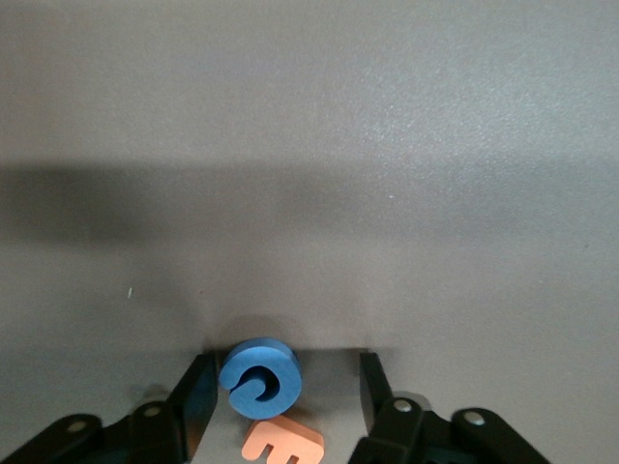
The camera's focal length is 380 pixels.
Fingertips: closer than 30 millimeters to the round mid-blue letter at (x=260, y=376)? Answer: yes
